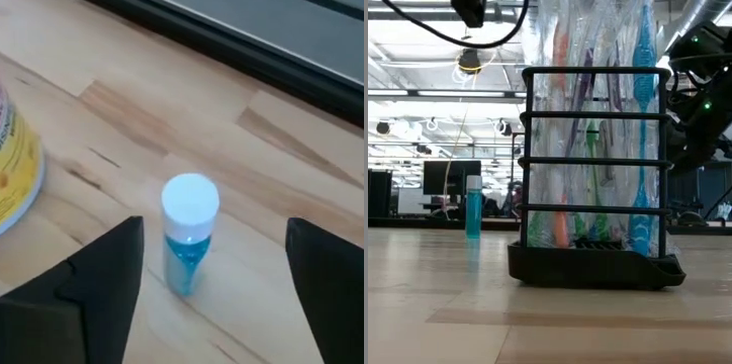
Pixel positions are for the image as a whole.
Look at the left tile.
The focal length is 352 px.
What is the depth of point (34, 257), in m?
0.216
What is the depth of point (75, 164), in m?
0.248
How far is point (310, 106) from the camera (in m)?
0.266
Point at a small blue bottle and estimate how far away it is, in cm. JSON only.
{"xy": [190, 229], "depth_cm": 13.3}
